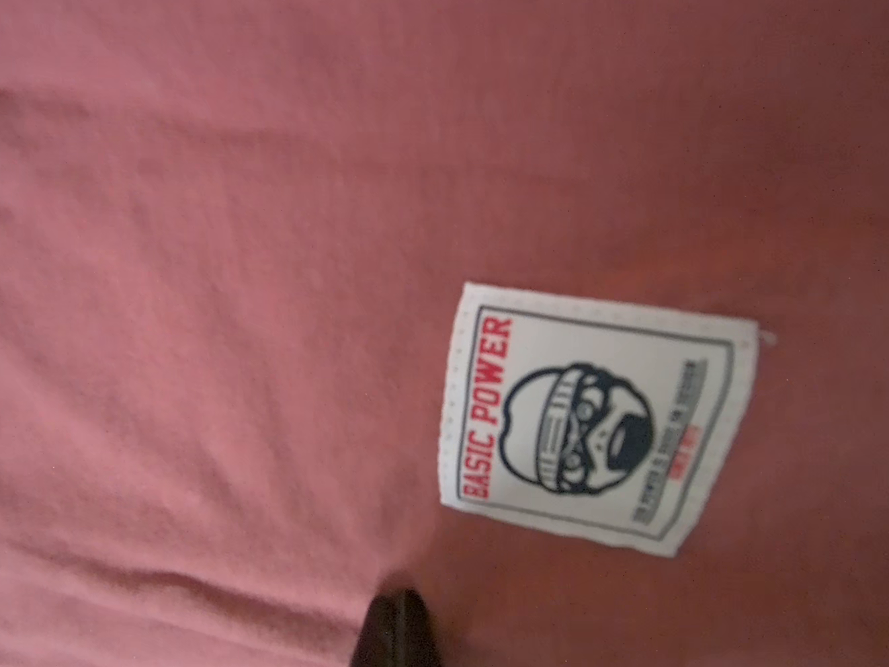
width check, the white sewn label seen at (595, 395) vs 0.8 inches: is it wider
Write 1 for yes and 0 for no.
1
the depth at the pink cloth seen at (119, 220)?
The camera is 7.7 centimeters from the pink cloth seen at (119, 220).
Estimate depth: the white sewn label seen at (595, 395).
The camera is 7.2 centimeters from the white sewn label seen at (595, 395).
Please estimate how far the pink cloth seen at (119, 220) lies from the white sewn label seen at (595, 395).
Around 8.4 centimeters.
